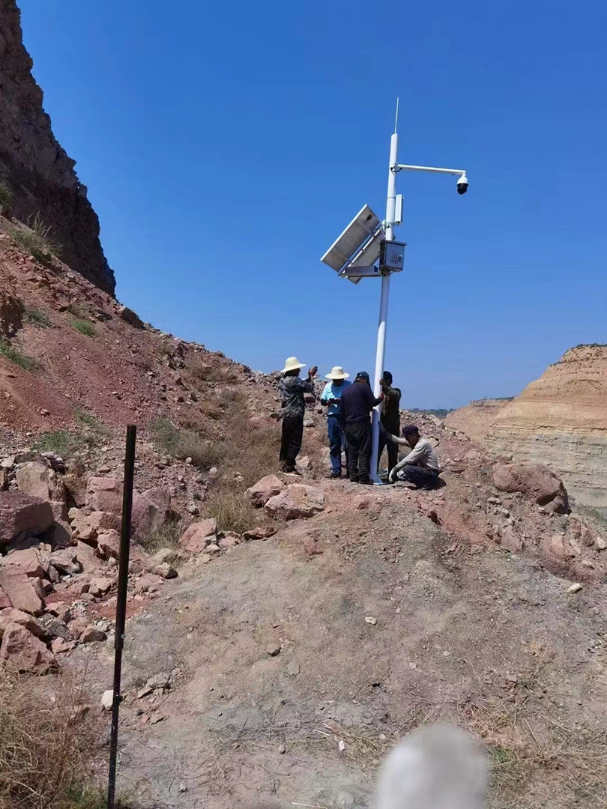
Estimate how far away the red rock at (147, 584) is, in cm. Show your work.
Opposite edges: (135, 582), (163, 583)
Physical span ~ 25.2 cm
Span in pixels = sqrt((163 - 135)**2 + (583 - 582)**2) = 28 px
Focal length ~ 560 px
Depth = focal length * physical span / span in pixels = 560 * 25.2 / 28 = 504.0 cm
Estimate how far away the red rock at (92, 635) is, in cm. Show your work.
Opposite edges: (79, 639), (106, 636)
Physical span ~ 21.5 cm
Span in pixels = sqrt((106 - 79)**2 + (639 - 636)**2) = 27 px
Depth = focal length * physical span / span in pixels = 560 * 21.5 / 27 = 445.9 cm
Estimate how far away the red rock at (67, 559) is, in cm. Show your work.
Opposite edges: (50, 563), (80, 563)
Physical span ~ 27.7 cm
Span in pixels = 80 - 50 = 30 px
Depth = focal length * physical span / span in pixels = 560 * 27.7 / 30 = 517.1 cm
